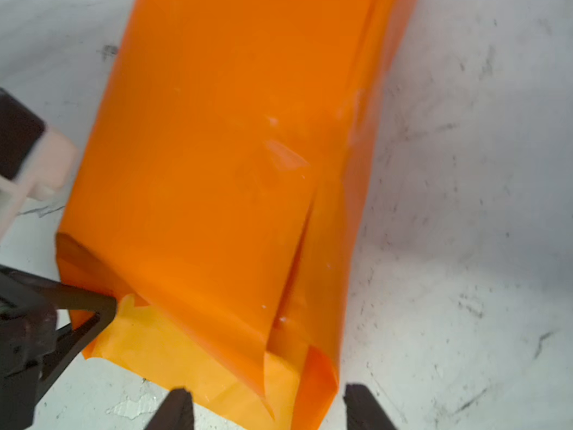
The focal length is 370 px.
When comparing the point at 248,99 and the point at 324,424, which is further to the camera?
the point at 324,424

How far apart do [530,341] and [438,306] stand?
0.146 ft

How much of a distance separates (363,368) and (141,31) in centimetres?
20.6

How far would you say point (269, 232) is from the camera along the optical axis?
15.0cm

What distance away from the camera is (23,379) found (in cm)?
14.5

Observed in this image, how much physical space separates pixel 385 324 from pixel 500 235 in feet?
0.251

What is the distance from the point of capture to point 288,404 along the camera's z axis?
205mm

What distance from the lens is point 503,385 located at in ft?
0.654

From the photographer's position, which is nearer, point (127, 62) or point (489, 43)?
point (127, 62)

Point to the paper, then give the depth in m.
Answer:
(228, 105), 0.159 m

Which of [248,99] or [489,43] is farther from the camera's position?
[489,43]

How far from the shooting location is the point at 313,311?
0.150 metres

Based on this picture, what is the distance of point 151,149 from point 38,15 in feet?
0.795

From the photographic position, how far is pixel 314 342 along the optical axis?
5.92 inches

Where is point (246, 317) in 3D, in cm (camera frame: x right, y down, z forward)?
(-1.7, 3.8, 14.8)

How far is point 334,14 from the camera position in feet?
0.512

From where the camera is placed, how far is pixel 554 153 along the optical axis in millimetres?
205

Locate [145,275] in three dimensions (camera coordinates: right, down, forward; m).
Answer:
(-0.065, 0.025, 0.165)
